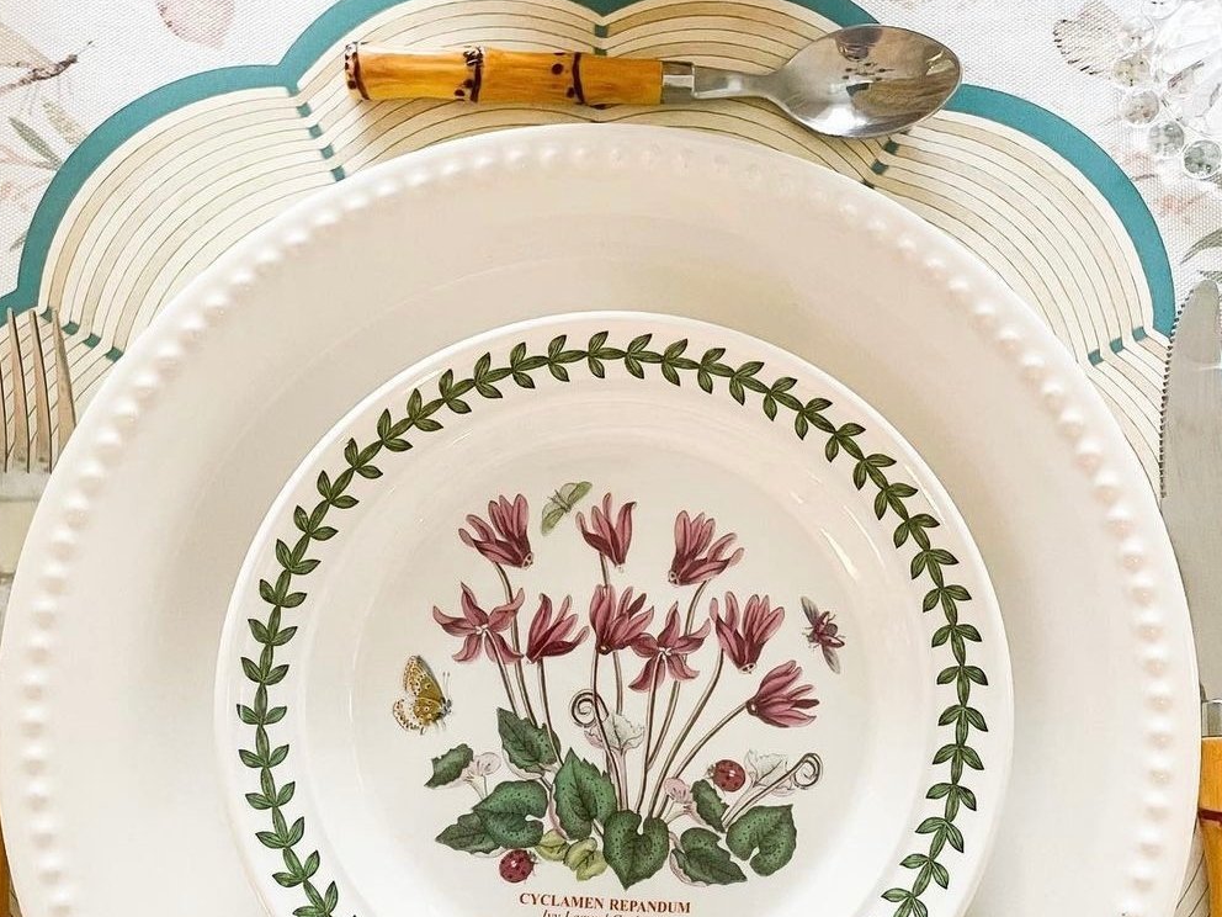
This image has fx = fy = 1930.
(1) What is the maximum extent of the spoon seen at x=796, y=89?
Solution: About 161 mm, I think.
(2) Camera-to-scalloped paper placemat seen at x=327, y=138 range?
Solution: The depth is 521 mm.
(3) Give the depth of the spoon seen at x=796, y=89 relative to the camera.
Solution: Around 512 mm.
